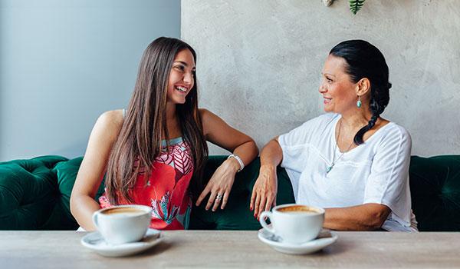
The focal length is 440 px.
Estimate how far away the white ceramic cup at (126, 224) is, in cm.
83.1
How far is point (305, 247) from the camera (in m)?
0.840
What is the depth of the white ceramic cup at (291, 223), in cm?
84.5
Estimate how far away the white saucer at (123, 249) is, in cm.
82.4
